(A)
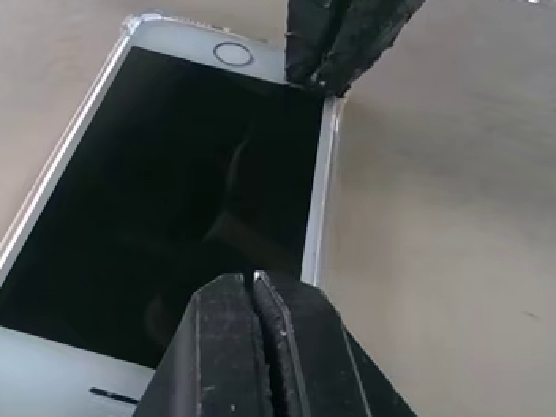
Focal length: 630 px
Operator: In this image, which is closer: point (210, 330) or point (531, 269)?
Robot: point (210, 330)
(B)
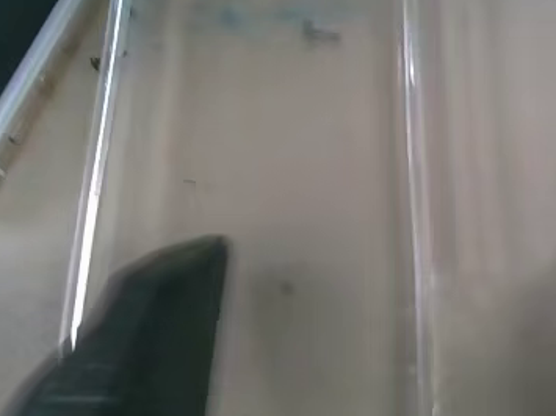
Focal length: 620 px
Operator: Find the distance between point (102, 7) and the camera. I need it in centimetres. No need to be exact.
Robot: 13 cm
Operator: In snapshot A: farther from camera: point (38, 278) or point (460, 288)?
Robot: point (460, 288)
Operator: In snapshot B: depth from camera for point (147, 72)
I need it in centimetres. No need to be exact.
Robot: 13 cm
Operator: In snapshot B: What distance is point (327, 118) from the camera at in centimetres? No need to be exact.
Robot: 12 cm
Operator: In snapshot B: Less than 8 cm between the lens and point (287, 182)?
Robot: no
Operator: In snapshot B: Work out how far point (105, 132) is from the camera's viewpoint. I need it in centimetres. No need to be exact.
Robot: 12 cm
